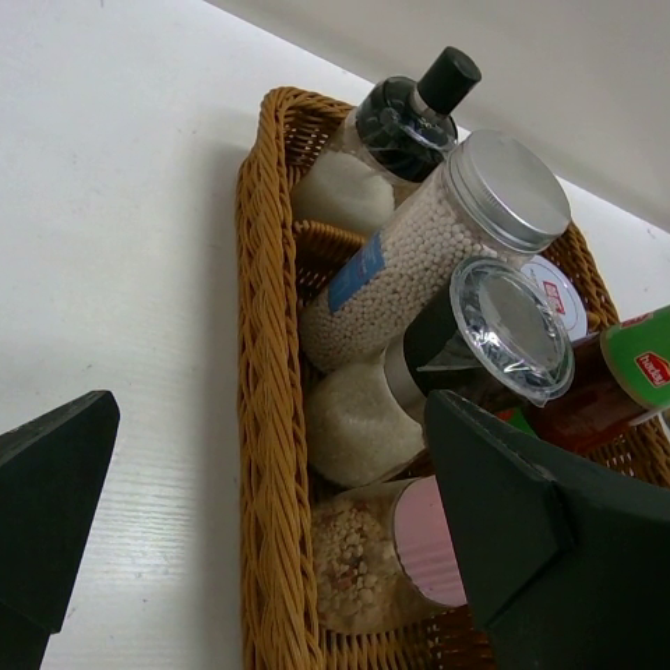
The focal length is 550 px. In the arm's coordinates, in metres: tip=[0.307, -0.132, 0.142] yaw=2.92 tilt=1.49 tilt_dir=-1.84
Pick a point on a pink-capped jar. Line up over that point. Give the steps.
Pink-capped jar: at (387, 572)
Spot straight below the gripper: (139, 522)
Offset right in the image ≈ 0.082 m
Offset up in the image ≈ -0.027 m
Image right, in the arm's axes = (cos(yaw), sin(yaw)) = (cos(2.92), sin(2.92)) = (-0.976, 0.220)
Image up, in the arm's axes = (-sin(yaw), cos(yaw)) = (-0.220, -0.976)
Move = offset right * image right + offset up * image up = 0.082 * (-0.976, 0.220) + (-0.027) * (-0.220, -0.976) = (-0.074, 0.044) m
Target = tip + move = (0.307, -0.132) + (-0.074, 0.044) = (0.233, -0.088) m
Length of the move = sqrt((-0.074)^2 + 0.044^2) = 0.086 m
Lined up before the move (within 0.02 m)? 0.086 >= 0.02, so no
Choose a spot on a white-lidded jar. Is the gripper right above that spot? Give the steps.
White-lidded jar: at (493, 201)
Spot straight below the gripper: (139, 522)
Offset right in the image ≈ 0.081 m
Offset up in the image ≈ 0.094 m
Image right, in the arm's axes = (cos(yaw), sin(yaw)) = (cos(2.92), sin(2.92)) = (-0.976, 0.220)
Image up, in the arm's axes = (-sin(yaw), cos(yaw)) = (-0.220, -0.976)
Move = offset right * image right + offset up * image up = 0.081 * (-0.976, 0.220) + 0.094 * (-0.220, -0.976) = (-0.100, -0.074) m
Target = tip + move = (0.307, -0.132) + (-0.100, -0.074) = (0.207, -0.206) m
Length of the move = sqrt((-0.100)^2 + (-0.074)^2) = 0.124 m
Lined up (within 0.02 m)? 0.124 >= 0.02, so no
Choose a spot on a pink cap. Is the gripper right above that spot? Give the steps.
Pink cap: at (425, 547)
Spot straight below the gripper: (139, 522)
Offset right in the image ≈ 0.079 m
Offset up in the image ≈ -0.022 m
Image right, in the arm's axes = (cos(yaw), sin(yaw)) = (cos(2.92), sin(2.92)) = (-0.976, 0.220)
Image up, in the arm's axes = (-sin(yaw), cos(yaw)) = (-0.220, -0.976)
Move = offset right * image right + offset up * image up = 0.079 * (-0.976, 0.220) + (-0.022) * (-0.220, -0.976) = (-0.072, 0.039) m
Target = tip + move = (0.307, -0.132) + (-0.072, 0.039) = (0.235, -0.093) m
Length of the move = sqrt((-0.072)^2 + 0.039^2) = 0.082 m
Lined up (within 0.02 m)? 0.082 >= 0.02, so no
